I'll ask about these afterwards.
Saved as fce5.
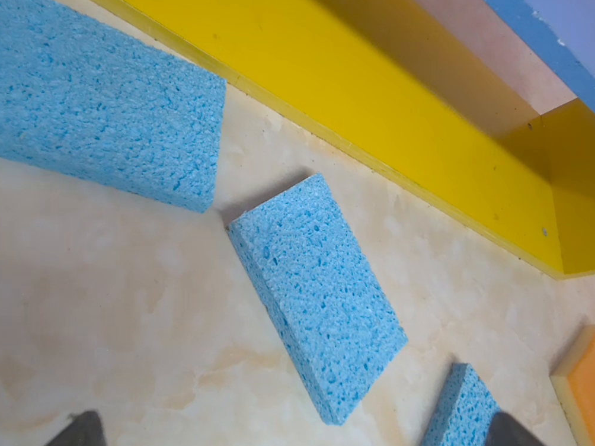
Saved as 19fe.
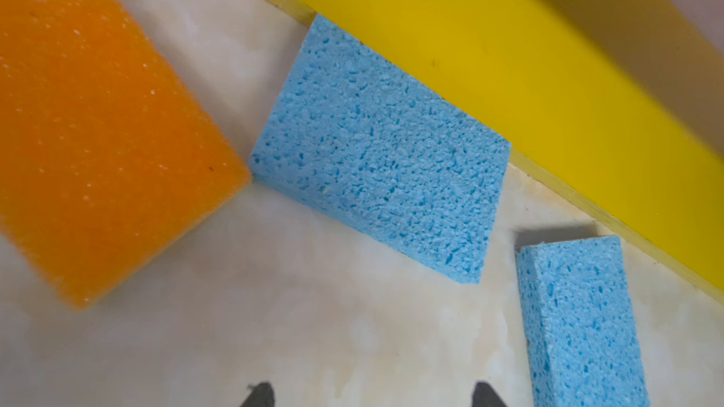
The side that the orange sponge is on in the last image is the left.
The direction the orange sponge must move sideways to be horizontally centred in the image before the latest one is left.
